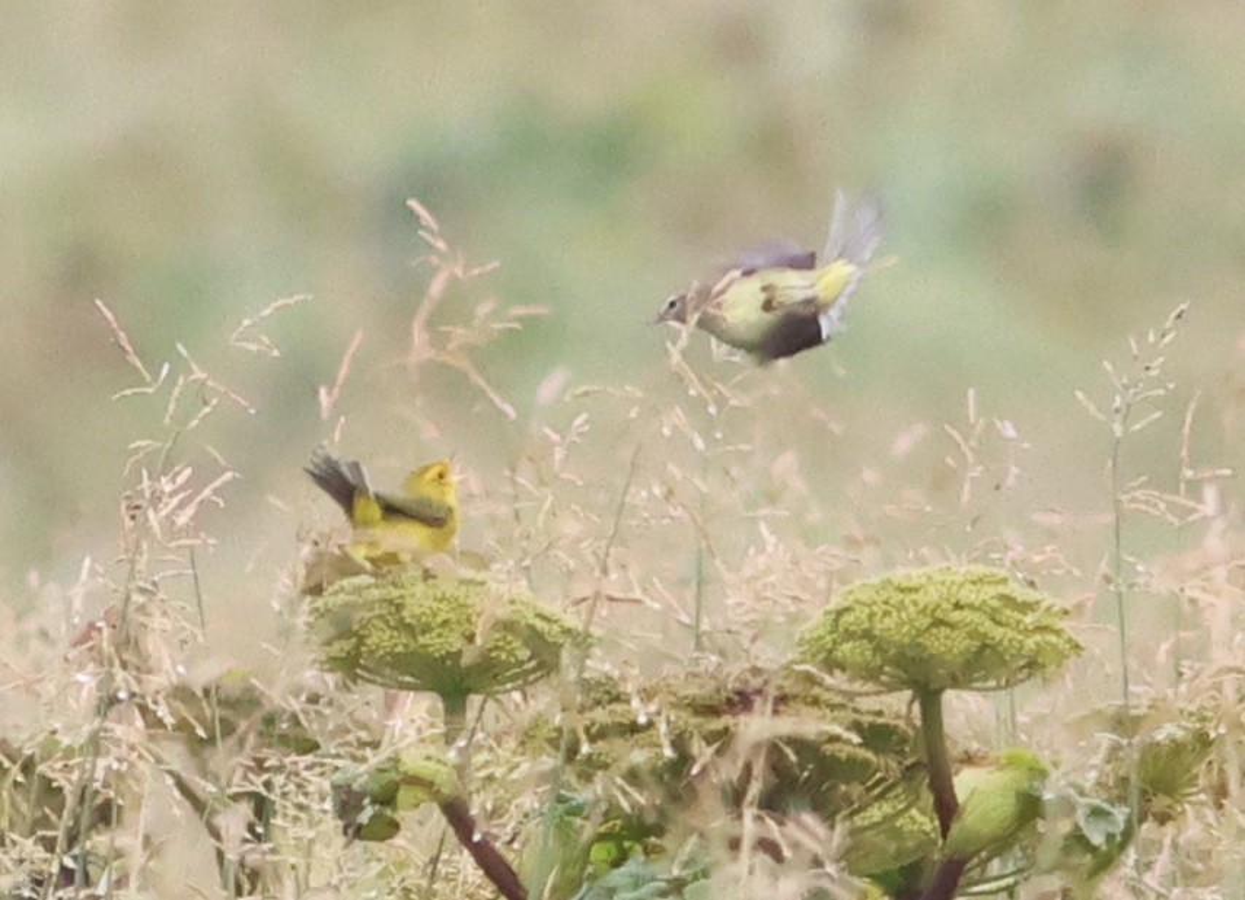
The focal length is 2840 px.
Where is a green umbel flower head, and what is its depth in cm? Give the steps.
Location: (941, 630)
Edges: (801, 639), (1066, 630)
Size in pixels = √((1066 − 801)² + (639 − 630)²) = 265 px
True size ≈ 14.0 cm
Distance = focal length × true size / size in pixels = 2840 × 14.0 / 265 = 150.0 cm
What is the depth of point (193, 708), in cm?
173.5
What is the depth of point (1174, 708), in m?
1.554
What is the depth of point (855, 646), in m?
1.486
